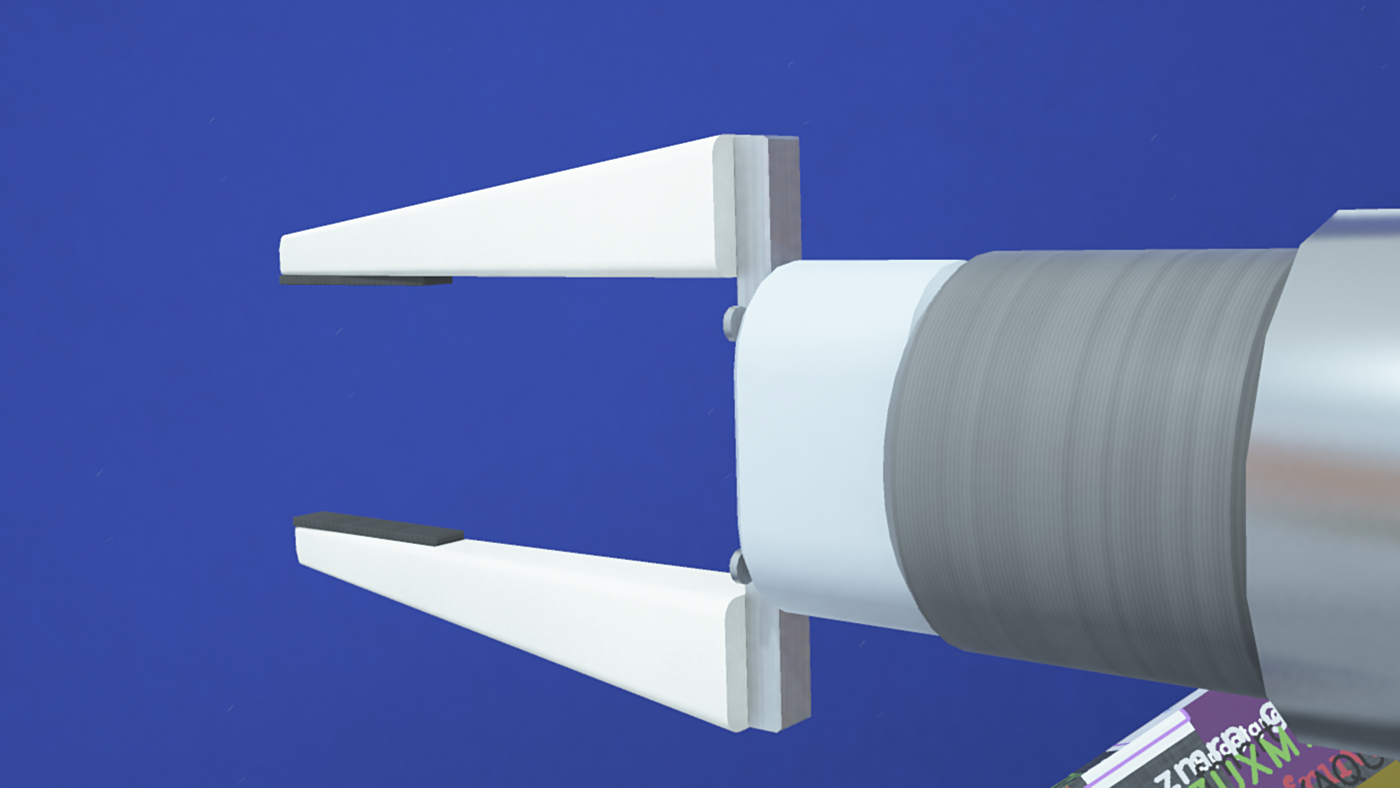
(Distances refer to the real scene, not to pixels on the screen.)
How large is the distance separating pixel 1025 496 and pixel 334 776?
112.6 cm

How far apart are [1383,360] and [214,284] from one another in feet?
4.121

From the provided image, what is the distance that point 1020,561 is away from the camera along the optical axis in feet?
0.616

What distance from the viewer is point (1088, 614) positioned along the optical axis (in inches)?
7.33

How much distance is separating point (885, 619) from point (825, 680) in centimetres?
104.6

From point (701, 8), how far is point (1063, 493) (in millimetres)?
1246

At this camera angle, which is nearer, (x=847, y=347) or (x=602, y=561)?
(x=847, y=347)

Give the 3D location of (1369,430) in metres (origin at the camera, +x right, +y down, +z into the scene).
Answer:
(0.065, 0.004, 0.159)

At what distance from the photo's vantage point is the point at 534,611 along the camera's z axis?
26.2 centimetres

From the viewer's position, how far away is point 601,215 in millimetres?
244

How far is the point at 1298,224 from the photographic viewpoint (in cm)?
133.0

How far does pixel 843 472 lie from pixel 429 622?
42.62 inches

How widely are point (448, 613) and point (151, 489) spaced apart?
1.082m

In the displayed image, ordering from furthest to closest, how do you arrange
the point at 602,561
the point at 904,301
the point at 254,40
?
1. the point at 254,40
2. the point at 602,561
3. the point at 904,301

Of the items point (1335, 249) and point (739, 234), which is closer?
point (1335, 249)

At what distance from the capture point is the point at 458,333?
4.313 feet

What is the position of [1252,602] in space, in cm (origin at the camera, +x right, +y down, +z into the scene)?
(5.6, 2.1, 16.7)

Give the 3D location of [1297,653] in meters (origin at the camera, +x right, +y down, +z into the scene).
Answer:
(0.061, 0.027, 0.168)

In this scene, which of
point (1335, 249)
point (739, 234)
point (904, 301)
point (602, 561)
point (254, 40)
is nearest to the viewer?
point (1335, 249)

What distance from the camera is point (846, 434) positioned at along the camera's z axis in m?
0.212

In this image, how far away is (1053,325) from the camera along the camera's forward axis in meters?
0.189

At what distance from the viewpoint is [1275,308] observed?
17.7 cm

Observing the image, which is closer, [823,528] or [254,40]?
[823,528]
